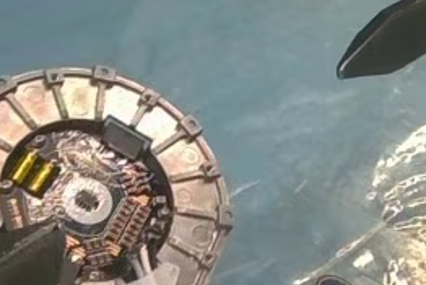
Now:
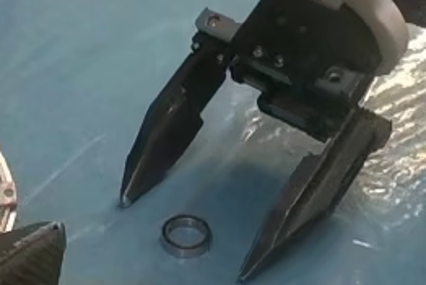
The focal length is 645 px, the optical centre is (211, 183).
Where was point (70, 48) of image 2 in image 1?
[225, 94]
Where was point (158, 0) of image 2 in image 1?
[304, 72]
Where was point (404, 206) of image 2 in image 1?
out of view
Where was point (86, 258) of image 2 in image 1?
out of view
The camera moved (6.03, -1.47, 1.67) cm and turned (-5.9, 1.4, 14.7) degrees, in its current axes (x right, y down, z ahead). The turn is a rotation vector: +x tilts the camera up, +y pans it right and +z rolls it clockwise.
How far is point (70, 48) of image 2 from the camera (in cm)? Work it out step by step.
Same point in image 1: (225, 94)
Lens distortion: small
With the camera's turn undone = (225, 94) rotated by (5.9, -1.4, -14.7) degrees = (177, 27)
Disparity in x = 177 - 70 = 107 px
Pixels from centre = 177 - 211 = -34 px
Depth = (focal length * move right - pixels from centre * move ahead) / disparity = (645 * 6.03 - (-34) * 1.67) / 107 = (3889.35 - (-56.78)) / 107 = 3946.13 / 107 = 36.9 cm
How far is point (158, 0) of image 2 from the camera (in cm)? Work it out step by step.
Same point in image 1: (304, 72)
Lens distortion: small
With the camera's turn undone = (304, 72) rotated by (5.9, -1.4, -14.7) degrees = (250, -15)
Disparity in x = 250 - 158 = 92 px
Pixels from centre = 250 - 211 = 39 px
Depth = (focal length * move right - pixels from centre * move ahead) / disparity = (645 * 6.03 - 39 * 1.67) / 92 = (3889.35 - 65.13) / 92 = 3824.22 / 92 = 41.6 cm
